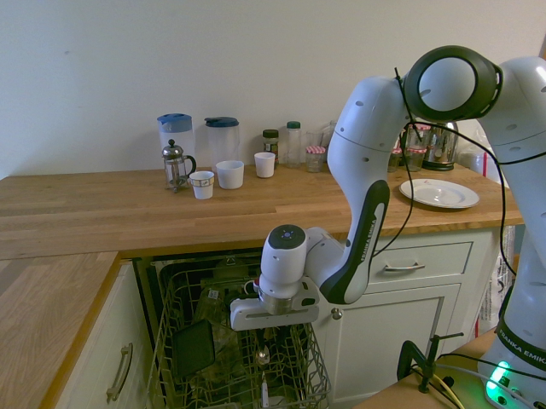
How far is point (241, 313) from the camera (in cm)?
72.1
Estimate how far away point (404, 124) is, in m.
0.556
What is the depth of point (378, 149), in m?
0.558
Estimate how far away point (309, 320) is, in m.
0.781
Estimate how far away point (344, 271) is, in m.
0.614
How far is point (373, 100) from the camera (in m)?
0.534
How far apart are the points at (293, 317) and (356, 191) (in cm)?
34.4
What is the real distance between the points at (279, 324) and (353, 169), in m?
0.397
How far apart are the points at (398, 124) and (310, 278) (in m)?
0.334
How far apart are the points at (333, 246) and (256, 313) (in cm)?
22.5
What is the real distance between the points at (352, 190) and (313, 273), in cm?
19.0
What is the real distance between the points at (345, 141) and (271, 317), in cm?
41.5
